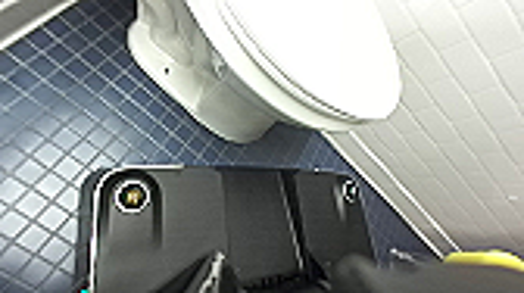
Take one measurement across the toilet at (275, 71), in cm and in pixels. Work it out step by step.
True size ≈ 66.7 cm
Opposite edges: (145, 71), (397, 71)
Apparent size = 397 - 145 = 252 px
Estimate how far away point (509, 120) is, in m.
0.752
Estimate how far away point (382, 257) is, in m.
1.186
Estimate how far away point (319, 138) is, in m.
1.147
